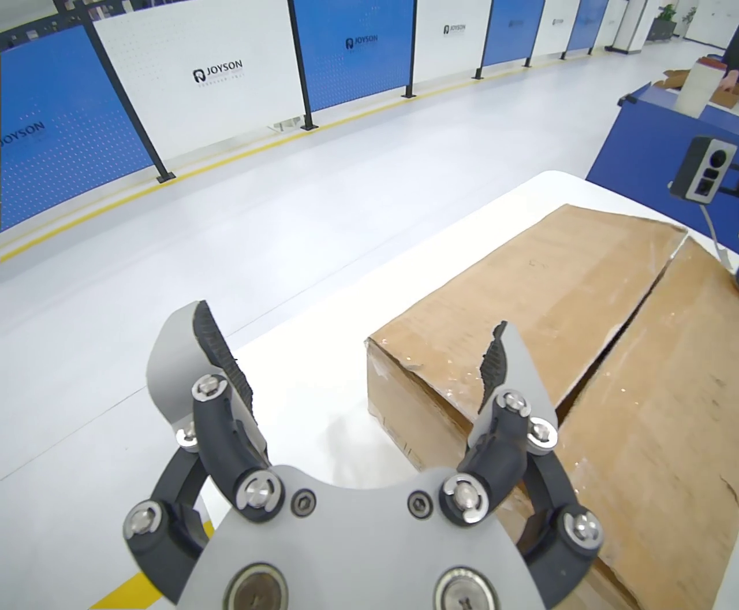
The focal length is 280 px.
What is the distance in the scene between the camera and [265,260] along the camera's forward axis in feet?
4.918

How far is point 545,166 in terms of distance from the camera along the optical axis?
204.7cm

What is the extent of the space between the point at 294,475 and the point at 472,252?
0.522 m

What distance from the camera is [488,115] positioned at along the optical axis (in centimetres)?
278.7

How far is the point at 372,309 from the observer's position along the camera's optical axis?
0.435 metres

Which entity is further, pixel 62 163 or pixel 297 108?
pixel 297 108

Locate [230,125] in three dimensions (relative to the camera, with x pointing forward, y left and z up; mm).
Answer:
(2378, 1134, 1647)

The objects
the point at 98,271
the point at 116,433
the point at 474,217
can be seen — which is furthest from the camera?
the point at 98,271

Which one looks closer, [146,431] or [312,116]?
[146,431]

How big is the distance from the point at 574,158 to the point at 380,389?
9.385 ft

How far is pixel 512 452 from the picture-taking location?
0.068 metres

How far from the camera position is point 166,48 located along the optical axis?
180.2cm

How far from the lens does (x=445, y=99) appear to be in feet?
10.359

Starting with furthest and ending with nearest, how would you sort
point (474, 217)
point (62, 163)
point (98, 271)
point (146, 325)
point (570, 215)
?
point (62, 163) → point (98, 271) → point (146, 325) → point (474, 217) → point (570, 215)

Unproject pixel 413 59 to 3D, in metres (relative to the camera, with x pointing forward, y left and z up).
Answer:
(3.002, -0.624, 2.867)

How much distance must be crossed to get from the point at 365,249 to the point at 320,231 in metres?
0.328

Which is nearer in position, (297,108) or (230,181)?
(230,181)

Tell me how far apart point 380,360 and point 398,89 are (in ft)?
13.237

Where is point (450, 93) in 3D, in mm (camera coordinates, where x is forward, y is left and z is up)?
(3301, -1144, 2697)

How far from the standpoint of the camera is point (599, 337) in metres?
0.198

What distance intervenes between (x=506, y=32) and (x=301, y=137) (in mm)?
3271

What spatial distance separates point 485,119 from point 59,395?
3804 millimetres

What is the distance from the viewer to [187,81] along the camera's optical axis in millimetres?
1995
